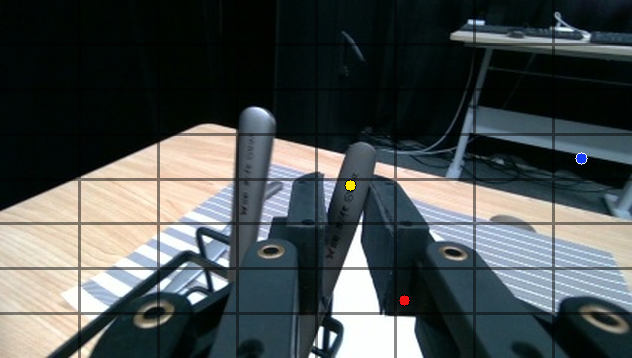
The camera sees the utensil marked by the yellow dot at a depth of 9.5 cm.
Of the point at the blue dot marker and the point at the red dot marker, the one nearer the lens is the point at the red dot marker.
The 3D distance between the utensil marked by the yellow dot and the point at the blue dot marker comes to 214.0 cm.
